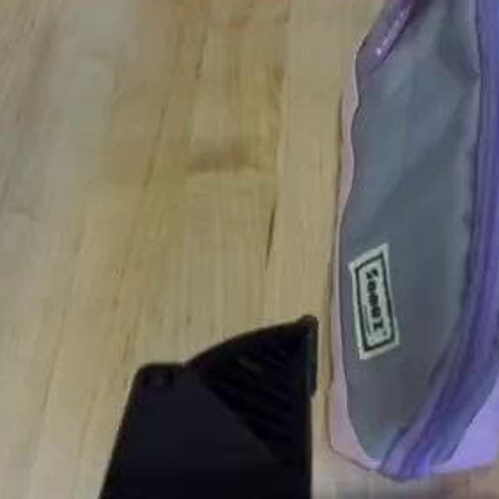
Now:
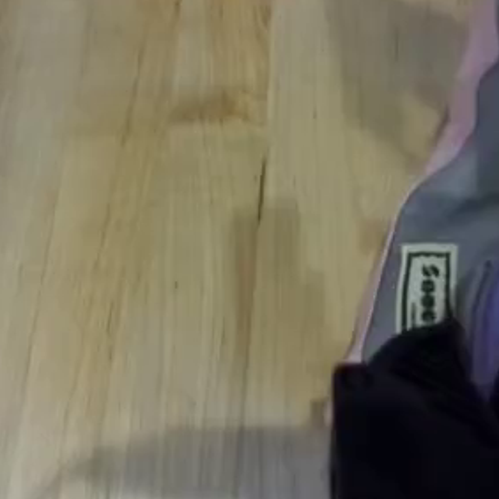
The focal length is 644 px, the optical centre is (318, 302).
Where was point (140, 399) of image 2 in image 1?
hidden
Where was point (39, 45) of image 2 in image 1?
[72, 100]
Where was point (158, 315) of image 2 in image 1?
[171, 347]
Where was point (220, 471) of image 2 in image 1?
hidden
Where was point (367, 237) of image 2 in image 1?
hidden
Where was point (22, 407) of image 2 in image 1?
[40, 431]
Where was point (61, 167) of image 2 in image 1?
[86, 210]
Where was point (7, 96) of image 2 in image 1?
[40, 146]
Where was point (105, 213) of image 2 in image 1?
[125, 252]
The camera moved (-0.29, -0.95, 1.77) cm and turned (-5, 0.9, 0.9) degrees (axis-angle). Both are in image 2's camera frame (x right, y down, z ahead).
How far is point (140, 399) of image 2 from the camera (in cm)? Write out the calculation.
Same point in image 1: hidden, so can't triangulate
Depth by eye ≈ 26.3 cm
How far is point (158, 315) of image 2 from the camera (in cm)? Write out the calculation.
Same point in image 1: (171, 347)
Lens distortion: small
With the camera's turn undone = (171, 347) rotated by (5, -0.9, -0.9) degrees = (161, 293)
Shift in y = 293 - 315 = -22 px
Pixels from centre = 293 - 302 = -9 px
Depth = (focal length × move down - pixels from centre × move ahead) / shift = (644 × (-0.95) - (-9) × 1.77) / (-22) = (-611.8 - (-15.93)) / (-22) = -595.87 / (-22) = 27.1 cm
